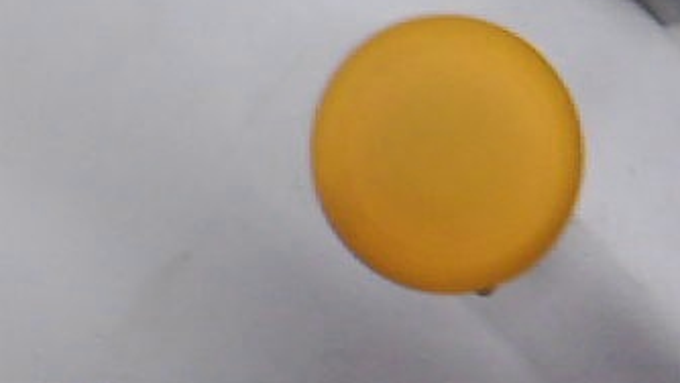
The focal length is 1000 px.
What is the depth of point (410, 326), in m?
0.212
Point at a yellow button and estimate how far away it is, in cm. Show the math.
Location: (446, 129)
Endpoints: (446, 17), (446, 292)
Apparent size = 292 - 17 = 275 px
Actual size ≈ 3.8 cm
Depth = focal length × actual size / apparent size = 1000 × 3.8 / 275 = 13.8 cm
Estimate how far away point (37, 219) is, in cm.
20.9
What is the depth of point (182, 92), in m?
0.210
